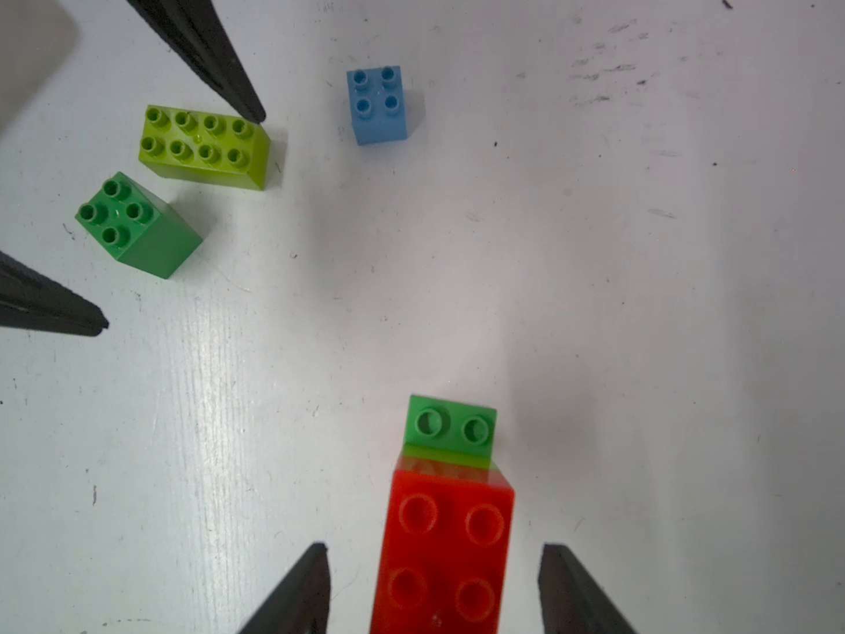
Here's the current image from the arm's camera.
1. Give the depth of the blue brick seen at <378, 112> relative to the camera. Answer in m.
About 0.23 m.
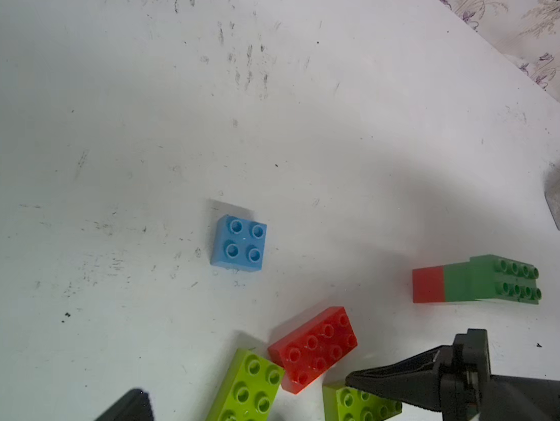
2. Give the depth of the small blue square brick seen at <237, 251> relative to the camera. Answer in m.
About 0.23 m.
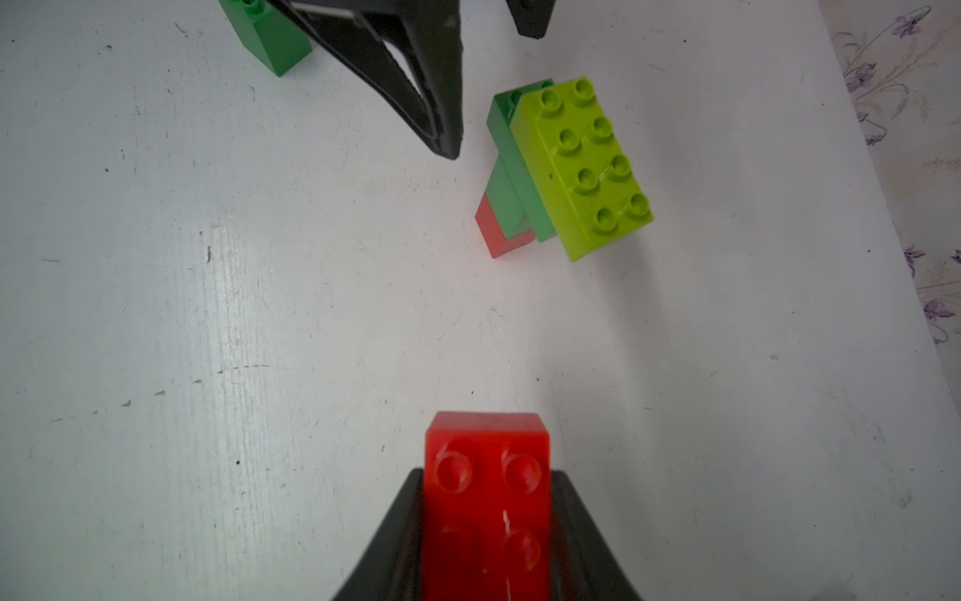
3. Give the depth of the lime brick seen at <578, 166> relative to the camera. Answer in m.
About 0.13 m.
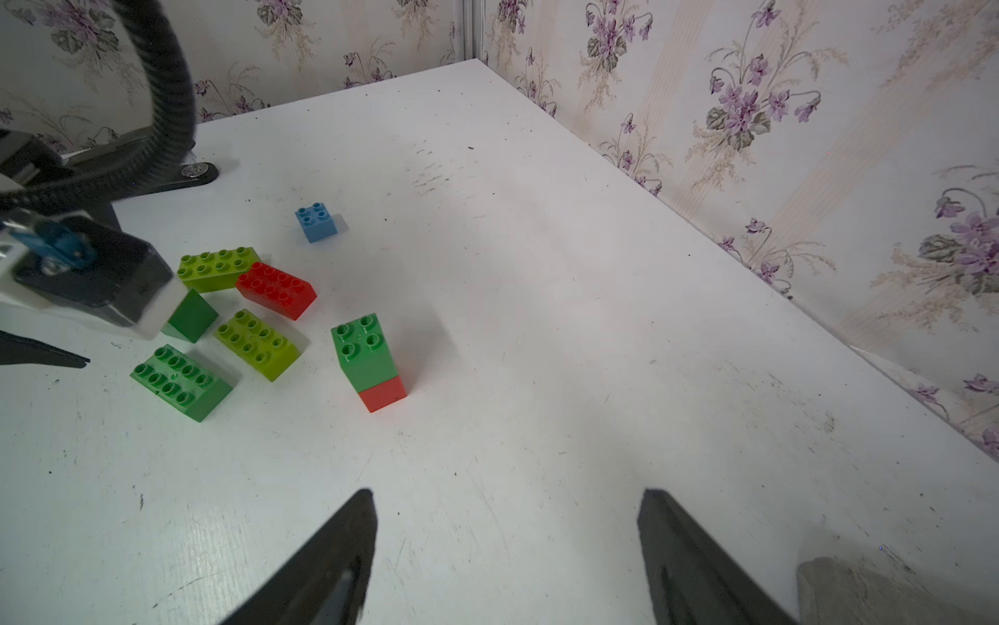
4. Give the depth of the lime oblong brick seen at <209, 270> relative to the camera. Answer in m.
About 0.34 m.
